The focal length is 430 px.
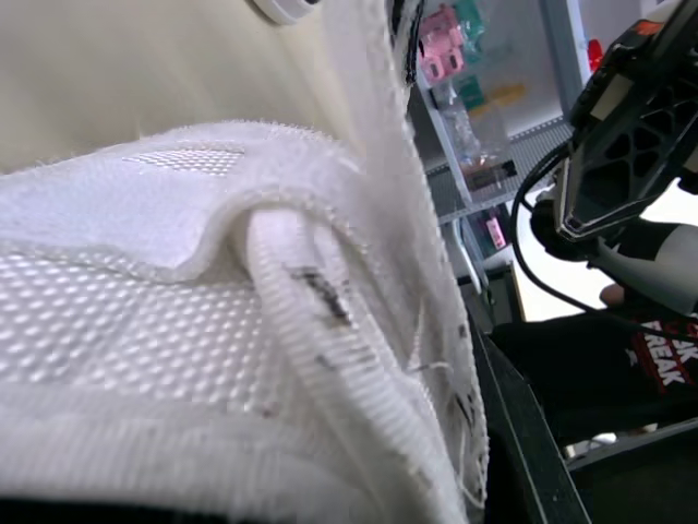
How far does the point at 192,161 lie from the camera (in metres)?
0.08

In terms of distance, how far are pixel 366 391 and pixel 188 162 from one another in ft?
0.17

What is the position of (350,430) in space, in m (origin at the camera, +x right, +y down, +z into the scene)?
(0.000, 0.021, 0.053)

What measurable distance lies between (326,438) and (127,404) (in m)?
0.02

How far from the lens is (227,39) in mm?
212

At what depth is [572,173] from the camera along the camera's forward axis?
0.453 feet

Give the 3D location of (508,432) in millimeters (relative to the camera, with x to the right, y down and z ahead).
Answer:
(22, 24, 61)

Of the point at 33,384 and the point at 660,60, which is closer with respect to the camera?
the point at 33,384

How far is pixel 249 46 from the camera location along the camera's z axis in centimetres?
23.1

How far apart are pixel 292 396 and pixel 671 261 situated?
366mm

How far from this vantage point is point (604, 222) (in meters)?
0.13

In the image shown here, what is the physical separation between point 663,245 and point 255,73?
1.051ft

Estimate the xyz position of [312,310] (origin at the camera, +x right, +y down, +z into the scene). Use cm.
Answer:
(-0.5, 0.6, 5.5)

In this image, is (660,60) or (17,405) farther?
(660,60)

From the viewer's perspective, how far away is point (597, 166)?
0.452ft

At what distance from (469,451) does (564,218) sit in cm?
9.4

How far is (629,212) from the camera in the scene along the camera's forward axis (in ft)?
0.44

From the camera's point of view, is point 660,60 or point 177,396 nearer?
point 177,396

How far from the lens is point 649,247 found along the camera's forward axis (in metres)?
0.34

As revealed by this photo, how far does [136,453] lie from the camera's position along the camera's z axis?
1.82 inches

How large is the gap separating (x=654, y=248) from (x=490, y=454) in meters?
0.35
